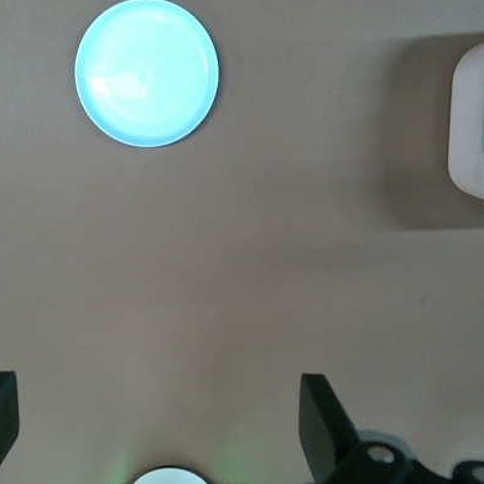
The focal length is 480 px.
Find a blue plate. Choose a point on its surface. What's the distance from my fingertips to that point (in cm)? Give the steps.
Where the fingertips would meet: at (158, 400), depth ≈ 16.4 cm
Blue plate: at (147, 58), depth ≈ 61.9 cm
Forward = object depth − fingertip depth = 61.9 − 16.4 = 45.5 cm
Right of the fingertips ≈ -4.2 cm
Down from the fingertips ≈ -27.0 cm
Total distance = √(forward² + right² + down²) = √(45.5² + (-4.2)² + (-27.0)²) = 53.1 cm
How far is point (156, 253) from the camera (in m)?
0.681
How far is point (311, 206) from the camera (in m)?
0.663
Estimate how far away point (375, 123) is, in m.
0.639
